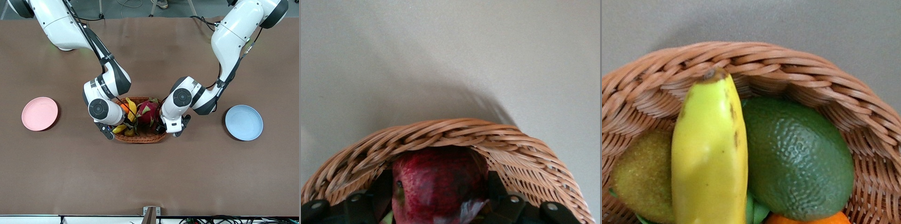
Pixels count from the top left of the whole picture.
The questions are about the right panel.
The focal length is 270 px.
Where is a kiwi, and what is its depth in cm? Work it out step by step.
Location: (645, 179)
Endpoints: (640, 135), (642, 216)
Size in pixels = √((642 − 640)² + (216 − 135)²) = 81 px
Actual size ≈ 4.9 cm
Distance from the camera = focal length × actual size ÷ size in pixels = 270 × 4.9 ÷ 81 = 16.3 cm
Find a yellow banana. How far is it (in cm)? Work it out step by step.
Location: (711, 184)
Endpoints: (672, 198), (746, 187)
Size in pixels = √((746 − 672)² + (198 − 187)²) = 75 px
Actual size ≈ 3.5 cm
Distance from the camera = focal length × actual size ÷ size in pixels = 270 × 3.5 ÷ 75 = 12.6 cm
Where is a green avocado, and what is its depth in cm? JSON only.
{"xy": [797, 155], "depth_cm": 13.6}
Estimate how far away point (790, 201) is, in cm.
14.3
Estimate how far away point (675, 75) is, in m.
0.123
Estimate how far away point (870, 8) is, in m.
0.182
